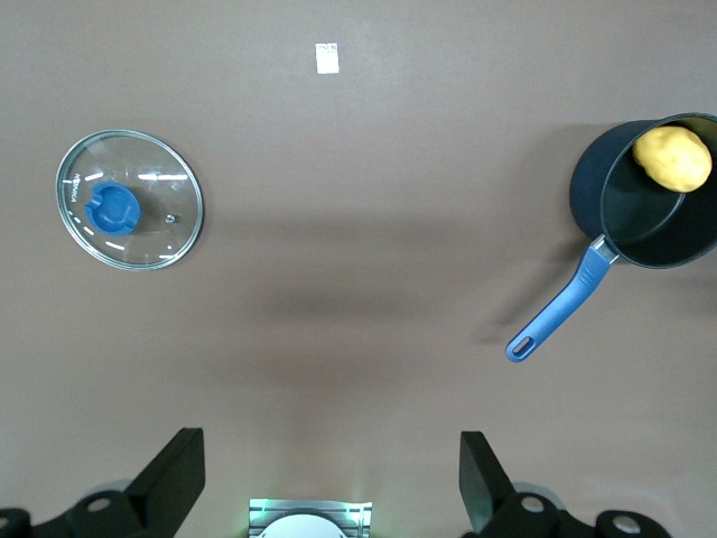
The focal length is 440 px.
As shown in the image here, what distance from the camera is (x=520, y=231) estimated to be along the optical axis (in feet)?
1.834

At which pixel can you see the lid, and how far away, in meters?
[130,215], 0.485 meters

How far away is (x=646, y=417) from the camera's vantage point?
661mm

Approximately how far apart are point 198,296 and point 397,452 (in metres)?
0.372

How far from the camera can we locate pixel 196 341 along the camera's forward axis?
0.587 metres

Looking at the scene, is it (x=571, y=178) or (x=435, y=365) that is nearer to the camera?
(x=571, y=178)

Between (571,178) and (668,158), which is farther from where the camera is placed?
(571,178)

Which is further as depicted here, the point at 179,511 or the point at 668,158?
the point at 668,158

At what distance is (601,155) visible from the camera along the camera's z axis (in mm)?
492

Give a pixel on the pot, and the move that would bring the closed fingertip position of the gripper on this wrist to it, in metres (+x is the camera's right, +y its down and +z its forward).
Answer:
(626, 207), offset (0.352, -0.147, 0.391)

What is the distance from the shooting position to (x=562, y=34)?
488mm

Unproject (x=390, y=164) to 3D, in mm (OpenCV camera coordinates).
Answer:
(34, -132, 524)

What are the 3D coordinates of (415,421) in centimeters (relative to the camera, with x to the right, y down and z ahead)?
(7.9, 22.0, 64.4)

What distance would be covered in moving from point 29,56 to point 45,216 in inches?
6.99

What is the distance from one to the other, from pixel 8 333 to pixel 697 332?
952 millimetres

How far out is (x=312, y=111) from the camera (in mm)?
502

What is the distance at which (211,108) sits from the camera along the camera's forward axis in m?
0.496

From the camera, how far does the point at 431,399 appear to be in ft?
2.076

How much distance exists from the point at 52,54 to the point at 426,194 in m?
0.447

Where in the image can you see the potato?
(672, 157)
